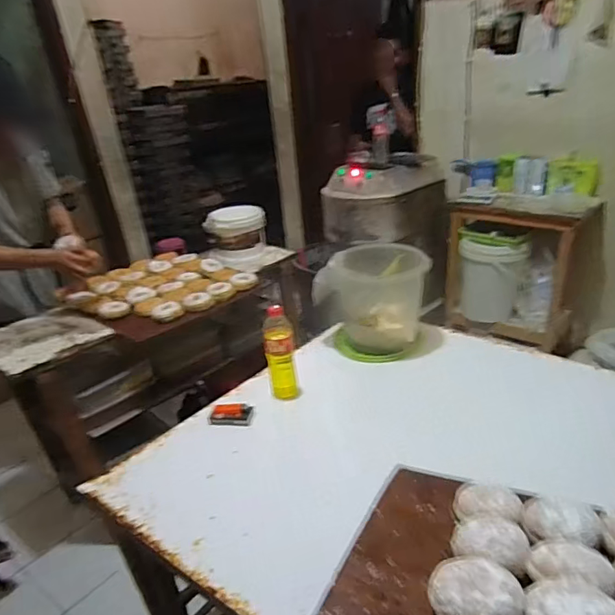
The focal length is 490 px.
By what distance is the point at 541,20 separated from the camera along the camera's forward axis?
81.11 inches

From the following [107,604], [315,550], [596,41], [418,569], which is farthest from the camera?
[596,41]

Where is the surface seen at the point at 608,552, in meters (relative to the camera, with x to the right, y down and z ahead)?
(0.373, 0.304, 0.542)

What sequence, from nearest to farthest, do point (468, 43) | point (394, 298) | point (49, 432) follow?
point (394, 298) < point (49, 432) < point (468, 43)

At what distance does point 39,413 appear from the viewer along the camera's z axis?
1.64 meters

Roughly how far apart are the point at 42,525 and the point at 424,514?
7.567 ft

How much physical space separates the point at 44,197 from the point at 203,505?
4.770 ft

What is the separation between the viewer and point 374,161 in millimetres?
2352

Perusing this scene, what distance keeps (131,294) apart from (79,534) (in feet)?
3.04

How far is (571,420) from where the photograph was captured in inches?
47.43

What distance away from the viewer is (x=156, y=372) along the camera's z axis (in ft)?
5.76

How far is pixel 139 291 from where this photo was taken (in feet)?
5.92

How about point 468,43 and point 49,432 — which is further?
point 468,43

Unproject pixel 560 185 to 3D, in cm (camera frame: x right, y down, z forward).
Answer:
(107.8, -49.5, 211.3)

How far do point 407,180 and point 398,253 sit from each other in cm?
98.6

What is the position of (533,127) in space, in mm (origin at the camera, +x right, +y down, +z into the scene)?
(996, -762, 2234)

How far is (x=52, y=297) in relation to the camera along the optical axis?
1.92m

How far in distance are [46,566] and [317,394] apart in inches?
46.93

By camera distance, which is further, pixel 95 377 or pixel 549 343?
pixel 549 343

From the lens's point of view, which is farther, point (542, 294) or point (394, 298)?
point (542, 294)

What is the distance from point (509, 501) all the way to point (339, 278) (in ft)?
2.57

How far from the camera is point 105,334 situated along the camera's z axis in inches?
62.67

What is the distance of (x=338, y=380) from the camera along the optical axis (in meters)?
1.24
